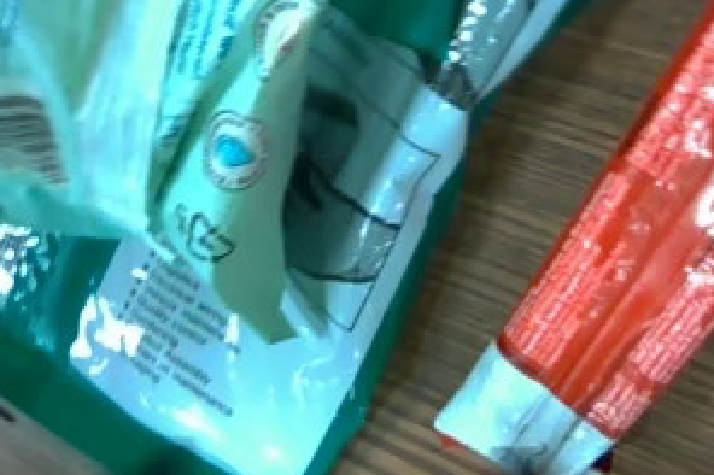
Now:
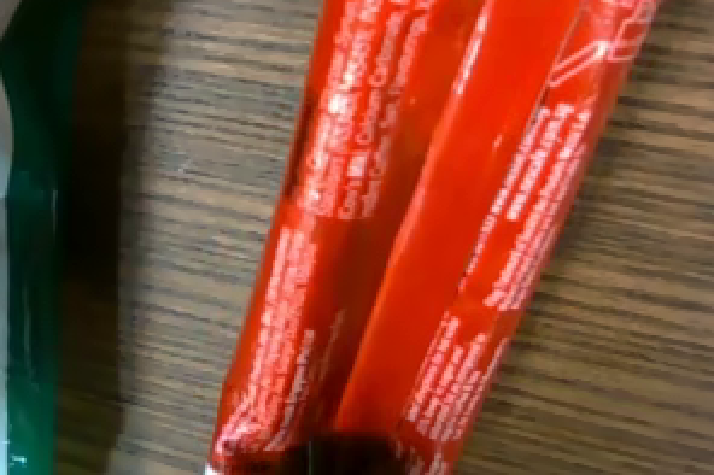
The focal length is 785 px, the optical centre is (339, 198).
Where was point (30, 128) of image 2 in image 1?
[465, 156]
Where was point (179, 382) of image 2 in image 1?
[469, 347]
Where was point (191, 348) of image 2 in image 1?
[486, 322]
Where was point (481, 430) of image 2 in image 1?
[683, 412]
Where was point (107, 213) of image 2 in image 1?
[459, 220]
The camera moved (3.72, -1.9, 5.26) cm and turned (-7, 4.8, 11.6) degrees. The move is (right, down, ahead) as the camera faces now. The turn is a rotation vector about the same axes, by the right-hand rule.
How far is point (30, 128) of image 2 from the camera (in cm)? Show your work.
Same point in image 1: (465, 156)
Lens distortion: small
Corrected for the turn = (465, 156) rotated by (7, -4.8, -11.6) degrees = (379, 42)
Parallax in x = 379 - 30 = 349 px
Pixels from centre = 379 - 339 = 40 px
Depth = (focal length * move right - pixels from centre * move ahead) / parallax = (785 * 3.72 - 40 * 5.26) / 349 = (2920.2 - 210.4) / 349 = 2709.8 / 349 = 7.8 cm
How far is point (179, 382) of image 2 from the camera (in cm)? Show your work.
Same point in image 1: (469, 347)
Lens distortion: small
Corrected for the turn = (469, 347) rotated by (7, -4.8, -11.6) degrees = (418, 227)
Parallax in x = 418 - 179 = 239 px
Pixels from centre = 418 - 339 = 79 px
Depth = (focal length * move right - pixels from centre * move ahead) / parallax = (785 * 3.72 - 79 * 5.26) / 239 = (2920.2 - 415.54) / 239 = 2504.66 / 239 = 10.5 cm
